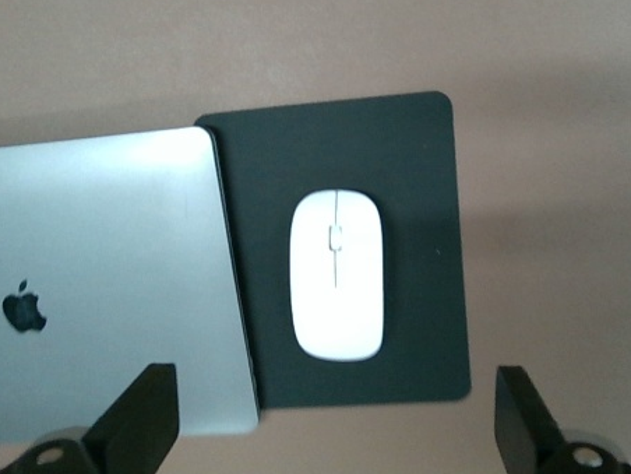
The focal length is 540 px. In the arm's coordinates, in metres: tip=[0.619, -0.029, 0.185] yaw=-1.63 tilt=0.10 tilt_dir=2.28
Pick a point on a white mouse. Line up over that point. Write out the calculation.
White mouse: at (335, 224)
Going straight down, the gripper lands at: (374, 245)
Error right in the image ≈ -0.024 m
Error up in the image ≈ 0.014 m
Image right, in the arm's axes = (cos(yaw), sin(yaw)) = (cos(-1.63), sin(-1.63)) = (-0.059, -0.998)
Image up, in the arm's axes = (-sin(yaw), cos(yaw)) = (0.998, -0.059)
Move = error right × image right + error up × image up = -0.024 × (-0.059, -0.998) + 0.014 × (0.998, -0.059) = (0.015, 0.023) m
New position = tip + move = (0.619, -0.029) + (0.015, 0.023) = (0.634, -0.006) m
Length of the move = √(0.015² + 0.023²) = 0.027 m
Lined up before moving (within 0.02 m)? 0.027 ≥ 0.02, so no
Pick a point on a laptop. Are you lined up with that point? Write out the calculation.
Laptop: at (76, 259)
Going straight down, the gripper lands at: (374, 245)
Error right in the image ≈ -0.198 m
Error up in the image ≈ -0.011 m
Image right, in the arm's axes = (cos(yaw), sin(yaw)) = (cos(-1.63), sin(-1.63)) = (-0.059, -0.998)
Image up, in the arm's axes = (-sin(yaw), cos(yaw)) = (0.998, -0.059)
Move = error right × image right + error up × image up = -0.198 × (-0.059, -0.998) + (-0.011) × (0.998, -0.059) = (0.001, 0.198) m
New position = tip + move = (0.619, -0.029) + (0.001, 0.198) = (0.620, 0.169) m
Length of the move = √(0.001² + 0.198²) = 0.198 m
Lined up (within 0.02 m)? 0.198 ≥ 0.02, so no
